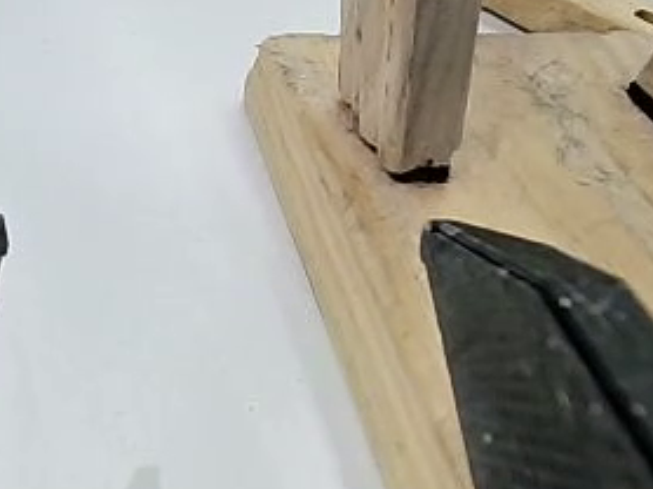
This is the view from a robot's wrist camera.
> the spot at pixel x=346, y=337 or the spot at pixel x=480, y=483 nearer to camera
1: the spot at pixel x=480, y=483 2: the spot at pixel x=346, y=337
1
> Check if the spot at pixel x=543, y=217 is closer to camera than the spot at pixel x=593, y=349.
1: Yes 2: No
2
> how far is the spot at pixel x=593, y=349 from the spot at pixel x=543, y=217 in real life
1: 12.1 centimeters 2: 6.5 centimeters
1
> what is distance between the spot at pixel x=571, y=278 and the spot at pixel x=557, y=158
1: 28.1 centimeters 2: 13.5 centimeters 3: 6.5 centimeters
2
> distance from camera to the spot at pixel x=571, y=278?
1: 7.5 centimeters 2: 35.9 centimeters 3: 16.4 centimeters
1
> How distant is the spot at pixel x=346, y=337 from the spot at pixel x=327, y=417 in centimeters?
1.9 centimeters
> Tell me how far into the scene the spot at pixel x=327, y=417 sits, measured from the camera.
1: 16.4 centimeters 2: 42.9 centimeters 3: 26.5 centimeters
1
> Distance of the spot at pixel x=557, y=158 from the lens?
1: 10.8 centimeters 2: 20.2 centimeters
2
